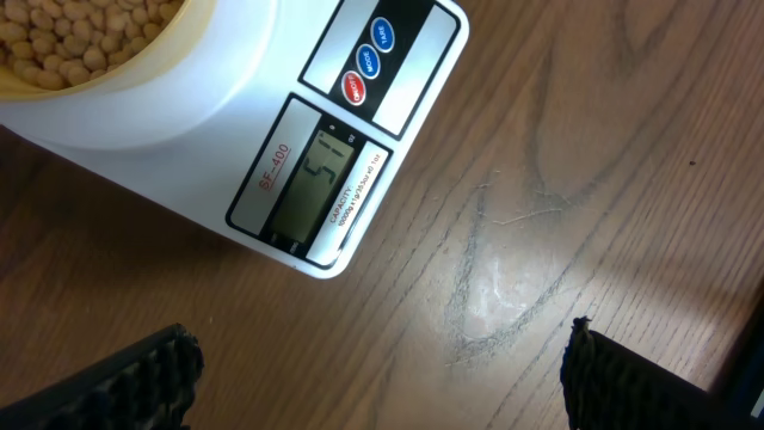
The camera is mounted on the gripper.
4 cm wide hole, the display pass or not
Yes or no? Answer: Yes.
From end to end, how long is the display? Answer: 5.1 cm.
